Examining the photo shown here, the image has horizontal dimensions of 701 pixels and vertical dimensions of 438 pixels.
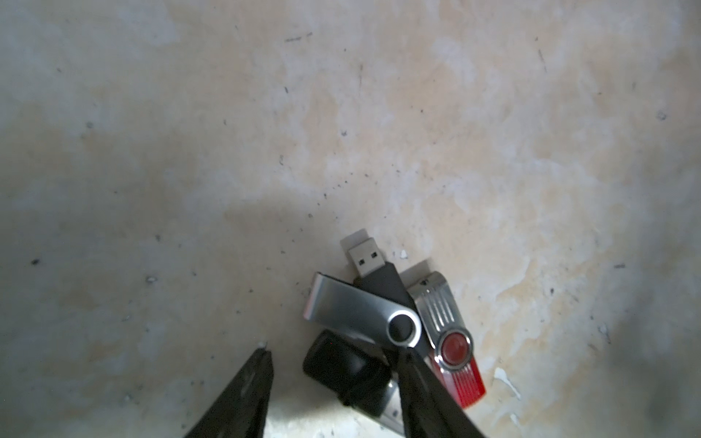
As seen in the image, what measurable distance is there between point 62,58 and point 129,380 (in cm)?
10.5

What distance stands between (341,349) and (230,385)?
0.039 meters

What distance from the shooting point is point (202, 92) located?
0.091 metres

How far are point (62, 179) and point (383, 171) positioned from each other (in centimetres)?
11.4

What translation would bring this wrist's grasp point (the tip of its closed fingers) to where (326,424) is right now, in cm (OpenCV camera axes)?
(-0.6, 2.5, 0.1)

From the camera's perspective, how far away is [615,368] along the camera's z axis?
0.126m

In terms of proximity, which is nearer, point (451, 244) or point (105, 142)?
point (105, 142)

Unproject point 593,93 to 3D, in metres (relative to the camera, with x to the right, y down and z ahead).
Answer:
(0.132, -0.062, 0.128)

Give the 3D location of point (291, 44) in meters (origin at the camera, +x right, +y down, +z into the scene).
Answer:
(-0.020, -0.065, 0.098)

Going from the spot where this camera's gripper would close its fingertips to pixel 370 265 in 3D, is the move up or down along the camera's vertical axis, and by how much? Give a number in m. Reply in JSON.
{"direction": "up", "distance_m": 0.033}

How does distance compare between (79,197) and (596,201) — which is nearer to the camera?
(79,197)

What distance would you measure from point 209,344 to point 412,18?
15.0 centimetres

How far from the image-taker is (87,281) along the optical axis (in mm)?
83

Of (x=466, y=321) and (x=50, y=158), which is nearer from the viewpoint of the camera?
(x=50, y=158)

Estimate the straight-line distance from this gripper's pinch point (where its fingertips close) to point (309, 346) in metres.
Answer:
0.013

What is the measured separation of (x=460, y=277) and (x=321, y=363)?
68 mm

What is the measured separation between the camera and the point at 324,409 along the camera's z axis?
0.315ft

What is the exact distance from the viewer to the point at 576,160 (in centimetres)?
12.4

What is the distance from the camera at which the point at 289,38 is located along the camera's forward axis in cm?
9.8

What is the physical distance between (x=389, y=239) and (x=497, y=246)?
0.054 m

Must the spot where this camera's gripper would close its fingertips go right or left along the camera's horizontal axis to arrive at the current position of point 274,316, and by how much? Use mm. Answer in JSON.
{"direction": "left", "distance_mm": 26}

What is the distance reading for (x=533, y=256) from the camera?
118mm

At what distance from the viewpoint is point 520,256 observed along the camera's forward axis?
0.116m

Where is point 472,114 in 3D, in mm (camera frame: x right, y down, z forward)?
(61, -46, 113)

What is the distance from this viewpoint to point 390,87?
0.347 ft
